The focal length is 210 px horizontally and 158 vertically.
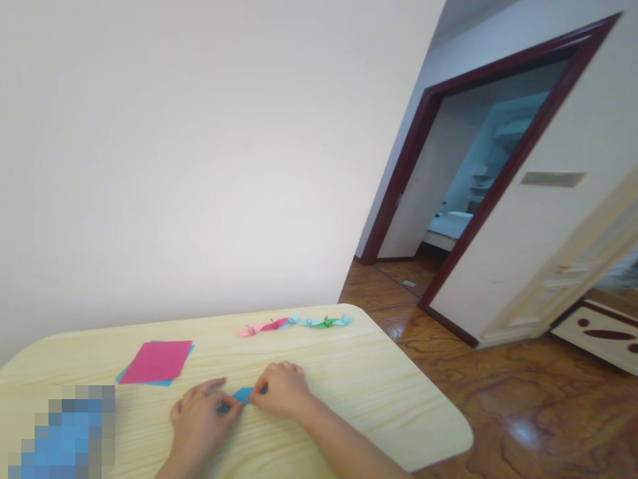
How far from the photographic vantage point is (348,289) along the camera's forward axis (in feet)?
6.185

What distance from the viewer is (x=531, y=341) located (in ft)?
5.038

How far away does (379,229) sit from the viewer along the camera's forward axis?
7.854ft

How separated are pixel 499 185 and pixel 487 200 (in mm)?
119

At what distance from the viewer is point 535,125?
1286 millimetres

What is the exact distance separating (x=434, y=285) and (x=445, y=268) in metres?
0.214

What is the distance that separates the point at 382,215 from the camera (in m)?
2.326

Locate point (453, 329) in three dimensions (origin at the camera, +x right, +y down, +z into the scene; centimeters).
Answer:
(87.8, 80.3, 155.2)

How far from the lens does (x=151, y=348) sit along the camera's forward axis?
15.84 inches

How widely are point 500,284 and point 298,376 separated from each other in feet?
4.909

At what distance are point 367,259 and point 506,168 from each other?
151.6cm

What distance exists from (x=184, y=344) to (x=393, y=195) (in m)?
2.229

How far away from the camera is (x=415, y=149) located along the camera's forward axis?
2096 millimetres

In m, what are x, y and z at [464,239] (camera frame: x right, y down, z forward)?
(0.952, 0.002, 1.574)

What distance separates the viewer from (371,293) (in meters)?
1.862

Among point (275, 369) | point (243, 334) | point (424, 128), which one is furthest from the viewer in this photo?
point (424, 128)

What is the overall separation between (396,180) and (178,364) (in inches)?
90.46

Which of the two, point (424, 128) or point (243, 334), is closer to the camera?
point (243, 334)

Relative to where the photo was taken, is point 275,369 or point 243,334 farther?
point 243,334

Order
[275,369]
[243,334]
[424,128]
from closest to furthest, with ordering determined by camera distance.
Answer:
[275,369]
[243,334]
[424,128]

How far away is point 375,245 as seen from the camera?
246.2 centimetres

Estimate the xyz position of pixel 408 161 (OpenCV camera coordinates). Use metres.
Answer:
(0.792, -0.939, 2.082)
